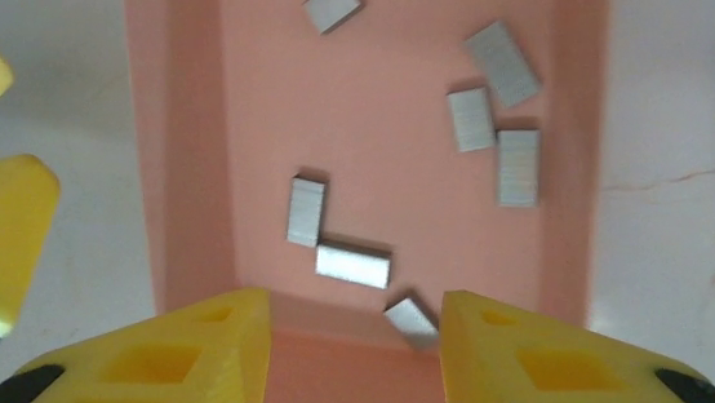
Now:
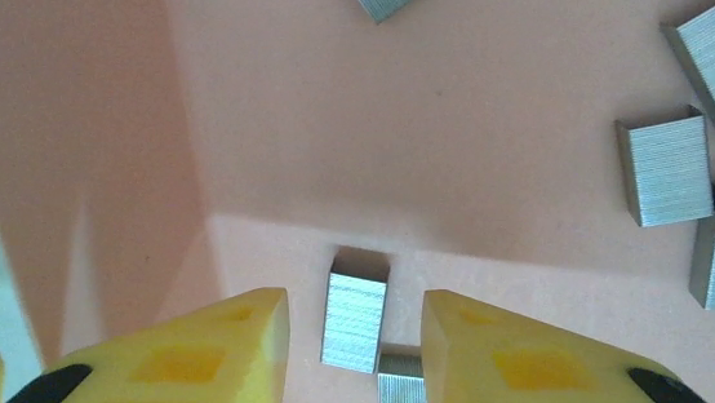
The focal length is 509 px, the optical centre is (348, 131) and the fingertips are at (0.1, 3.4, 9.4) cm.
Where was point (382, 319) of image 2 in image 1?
[323, 212]
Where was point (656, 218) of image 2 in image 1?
[465, 147]
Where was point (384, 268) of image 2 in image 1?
[324, 179]
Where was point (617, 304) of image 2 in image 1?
[452, 202]
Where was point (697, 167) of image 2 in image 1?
[484, 116]
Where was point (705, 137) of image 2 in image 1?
[487, 99]
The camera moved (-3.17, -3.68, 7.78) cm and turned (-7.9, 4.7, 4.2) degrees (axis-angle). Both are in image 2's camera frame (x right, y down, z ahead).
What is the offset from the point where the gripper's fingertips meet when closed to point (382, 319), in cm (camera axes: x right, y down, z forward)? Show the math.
In image 1: (323, 212)
Lens distortion: small
Corrected for the turn = (323, 212) rotated by (7.9, -4.7, -4.2) degrees = (285, 145)
Disparity in y = 145 - 319 = -174 px
Pixels from centre = 145 - 131 = 14 px
Depth = (focal length · move down - pixels from centre · move ahead) / disparity = (509 · (-3.68) - 14 · 7.78) / (-174) = (-1873.12 - 108.92) / (-174) = -1982.04 / (-174) = 11.4 cm
Right of the camera = (x - centre x) · depth / focal length = (382 - 348) · 11.4 / 509 = 0.8 cm
Down from the camera = (y - centre y) · depth / focal length = (319 - 131) · 11.4 / 509 = 4.2 cm
Offset = (right, down, depth) - fingertips = (0.8, 4.2, 11.4) - (0.1, 3.4, 9.4) = (0.7, 0.8, 2.0) cm
Between the fingers? maybe
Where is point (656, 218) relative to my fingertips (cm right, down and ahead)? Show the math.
In image 1: (465, 147)
Lens distortion: small
Corrected for the turn = (465, 147) rotated by (7.9, -4.7, -4.2) degrees = (421, 70)
Disparity in x = 421 - 656 = -235 px
Pixels from centre = 421 - 348 = 73 px
Depth = (focal length · move right - pixels from centre · move ahead) / disparity = (509 · (-3.17) - 73 · 7.78) / (-235) = (-1613.53 - 567.94) / (-235) = -2181.47 / (-235) = 9.3 cm
Right of the camera = (x - centre x) · depth / focal length = (656 - 348) · 9.3 / 509 = 5.6 cm
Down from the camera = (y - centre y) · depth / focal length = (218 - 131) · 9.3 / 509 = 1.6 cm
Offset = (right, down, depth) - fingertips = (5.6, 1.6, 9.3) - (0.1, 3.4, 9.4) = (5.5, -1.8, -0.1) cm
Between the fingers? no
